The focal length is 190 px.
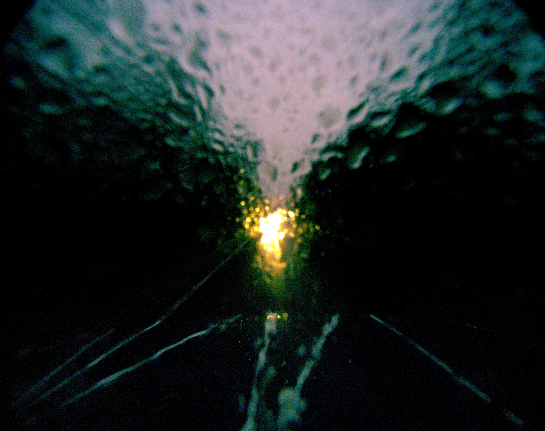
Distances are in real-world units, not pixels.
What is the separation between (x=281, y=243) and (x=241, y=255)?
11.5ft

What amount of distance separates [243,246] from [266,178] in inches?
1065

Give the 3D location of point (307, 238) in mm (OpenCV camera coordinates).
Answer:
(2439, 1506, 13732)

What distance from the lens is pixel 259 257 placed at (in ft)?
25.4

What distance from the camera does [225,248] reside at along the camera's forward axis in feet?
35.9

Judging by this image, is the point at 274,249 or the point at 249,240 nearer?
the point at 274,249

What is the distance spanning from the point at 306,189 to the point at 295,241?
60.3m

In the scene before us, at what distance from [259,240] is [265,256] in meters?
5.58

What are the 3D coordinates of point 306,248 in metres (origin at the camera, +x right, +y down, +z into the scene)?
(1.65, 1.57, 9.70)

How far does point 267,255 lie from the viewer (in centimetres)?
810

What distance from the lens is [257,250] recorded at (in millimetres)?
9550

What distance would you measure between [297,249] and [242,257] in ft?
8.83

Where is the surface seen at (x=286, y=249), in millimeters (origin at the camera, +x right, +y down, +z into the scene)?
(631, 1583, 9436)

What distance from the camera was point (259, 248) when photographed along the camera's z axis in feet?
33.3

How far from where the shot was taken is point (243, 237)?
51.8 ft

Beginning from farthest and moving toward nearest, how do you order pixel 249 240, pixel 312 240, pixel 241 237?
pixel 241 237 → pixel 249 240 → pixel 312 240

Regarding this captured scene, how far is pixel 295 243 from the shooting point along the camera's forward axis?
1137 centimetres

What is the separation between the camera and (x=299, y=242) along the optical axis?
39.1ft

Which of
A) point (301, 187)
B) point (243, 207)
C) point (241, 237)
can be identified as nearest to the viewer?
point (241, 237)

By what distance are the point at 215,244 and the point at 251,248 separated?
6.44 feet

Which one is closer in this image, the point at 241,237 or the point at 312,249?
the point at 312,249

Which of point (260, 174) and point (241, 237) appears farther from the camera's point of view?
point (260, 174)
